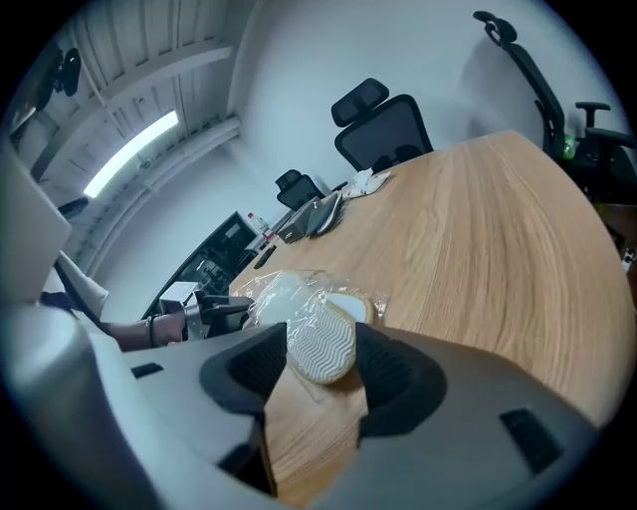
What's the depth to the surface at <347, 222>? (in m) Roughly is fine.

0.4m

What's the depth to the surface at <225, 153>? (in m) Roughly is fine.

2.3m

What's the depth to the surface at <230, 221>? (in m) Roughly is fine.

2.5m

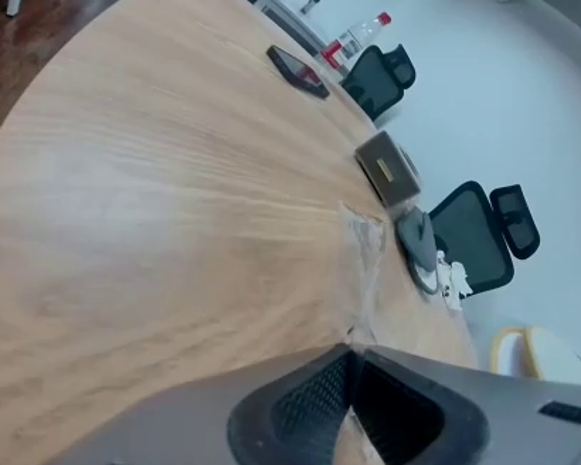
What's the depth to the surface at <401, 254>? (in m) Roughly is fine.

0.3m

What's the depth to the surface at <526, 220>? (in m) Roughly is fine.

0.6m

What's the depth to the surface at <241, 345>? (in m) Roughly is fine.

0.1m

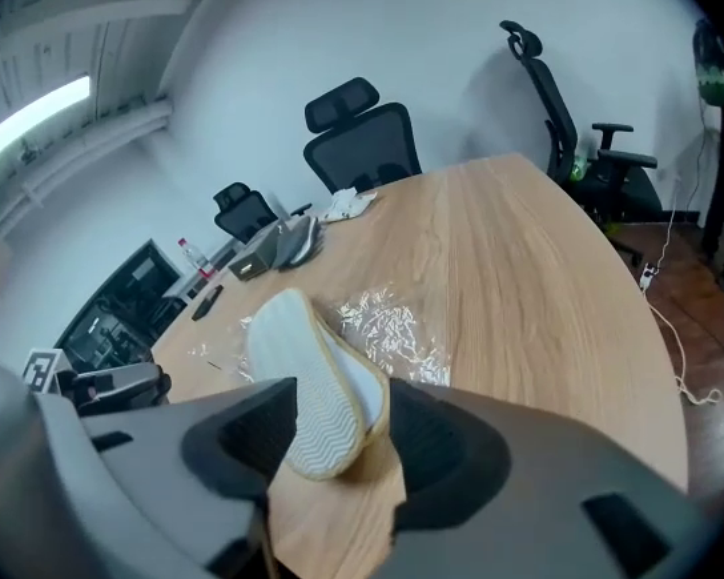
What's the depth to the bag located at <389, 328>? (in m) Roughly is fine.

0.2m

What's the depth to the surface at <449, 292>? (in m) Roughly is fine.

0.2m

